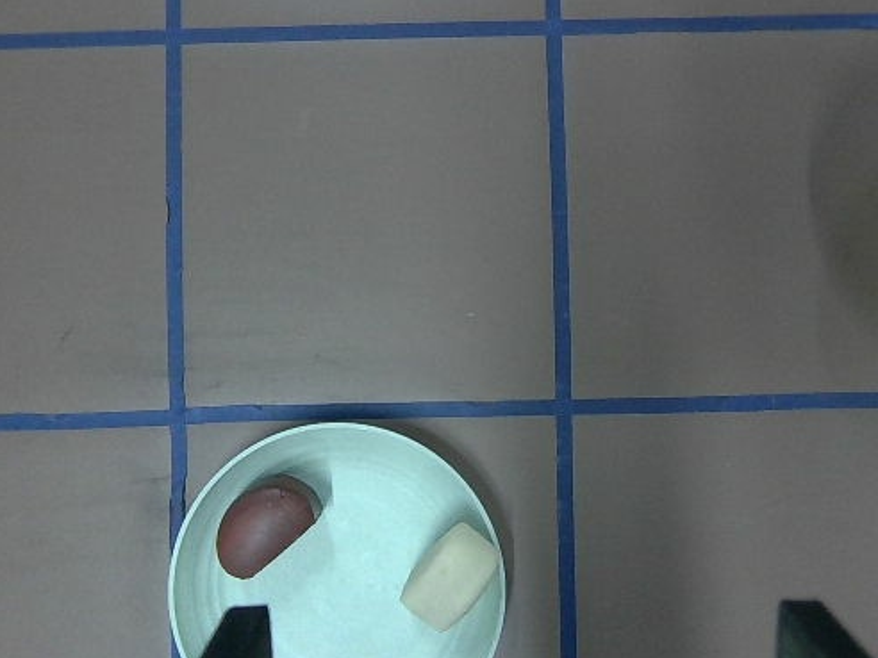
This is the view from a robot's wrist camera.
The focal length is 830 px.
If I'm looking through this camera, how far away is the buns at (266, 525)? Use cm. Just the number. 47.5
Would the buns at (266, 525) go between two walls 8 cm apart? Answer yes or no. yes
